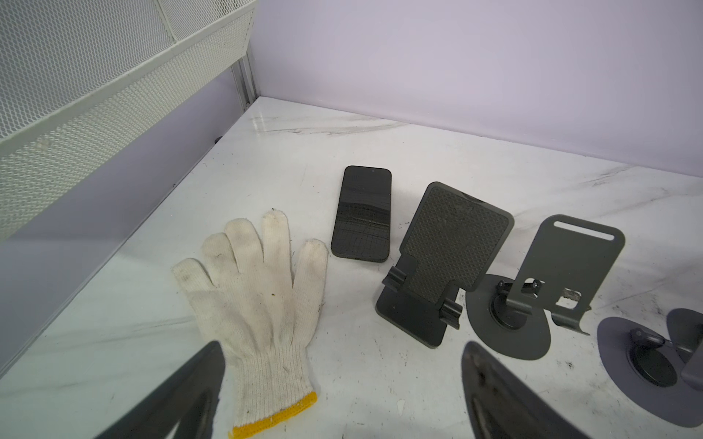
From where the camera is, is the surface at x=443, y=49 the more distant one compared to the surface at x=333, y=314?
Yes
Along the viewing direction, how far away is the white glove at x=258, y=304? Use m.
0.256 metres
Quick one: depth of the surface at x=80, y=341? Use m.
0.237 metres
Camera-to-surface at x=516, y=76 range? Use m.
0.406 metres
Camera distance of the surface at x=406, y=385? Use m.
0.224 metres
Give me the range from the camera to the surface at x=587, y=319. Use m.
0.264 metres
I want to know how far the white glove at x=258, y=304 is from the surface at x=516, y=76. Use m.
0.500 metres
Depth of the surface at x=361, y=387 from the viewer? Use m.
0.222 metres
